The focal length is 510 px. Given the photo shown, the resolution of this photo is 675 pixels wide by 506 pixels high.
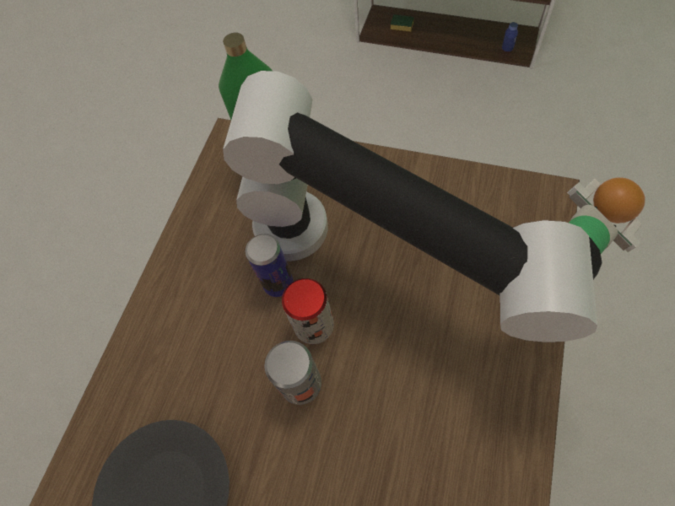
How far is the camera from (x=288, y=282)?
2.792 ft

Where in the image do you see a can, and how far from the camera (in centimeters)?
[308, 310], 73.0 centimeters

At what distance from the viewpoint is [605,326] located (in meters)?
1.505

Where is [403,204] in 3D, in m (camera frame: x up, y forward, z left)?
(0.057, 0.603, -0.078)

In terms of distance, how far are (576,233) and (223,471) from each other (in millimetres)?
569

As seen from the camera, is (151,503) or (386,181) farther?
(151,503)

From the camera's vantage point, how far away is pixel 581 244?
0.571m

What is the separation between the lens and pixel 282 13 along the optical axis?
2.240 metres

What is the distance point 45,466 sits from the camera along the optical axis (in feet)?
4.770

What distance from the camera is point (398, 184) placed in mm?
609

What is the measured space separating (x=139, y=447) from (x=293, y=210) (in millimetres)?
422

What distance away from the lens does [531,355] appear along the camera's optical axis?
79.7 centimetres

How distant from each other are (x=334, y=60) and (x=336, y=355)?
62.15 inches

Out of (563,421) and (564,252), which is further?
(563,421)

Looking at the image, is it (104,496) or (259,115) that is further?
(104,496)

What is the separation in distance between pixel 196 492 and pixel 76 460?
198mm

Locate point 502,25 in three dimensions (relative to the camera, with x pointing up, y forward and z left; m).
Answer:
(0.920, 2.082, -0.667)

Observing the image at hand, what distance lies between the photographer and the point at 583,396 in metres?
1.422
